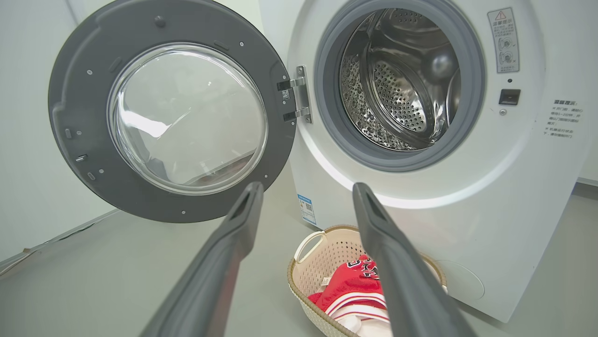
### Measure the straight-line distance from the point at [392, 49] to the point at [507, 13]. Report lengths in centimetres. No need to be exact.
Approx. 45 centimetres

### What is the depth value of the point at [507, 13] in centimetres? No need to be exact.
Approx. 26 centimetres

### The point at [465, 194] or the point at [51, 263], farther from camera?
The point at [51, 263]

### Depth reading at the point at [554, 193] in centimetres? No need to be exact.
Approx. 29 centimetres

